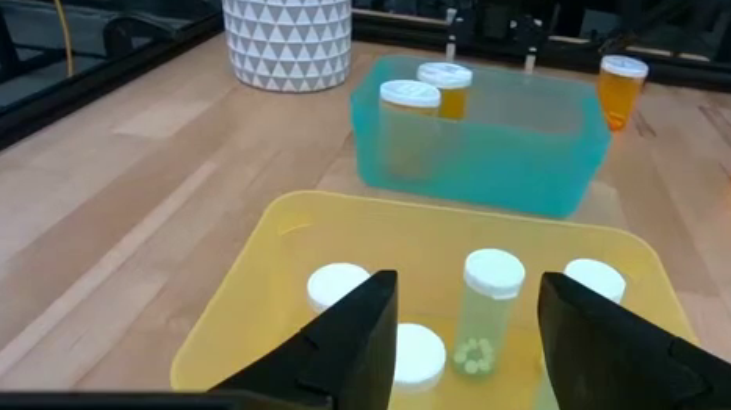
### will need to grip the small bottle at (493, 268), how wide is it
In cm, please. Tell me briefly.
2.1cm or so.

### depth of the small bottle at (493, 268)
In cm, please. Answer in a sentence.
The camera is 22.7cm from the small bottle at (493, 268).

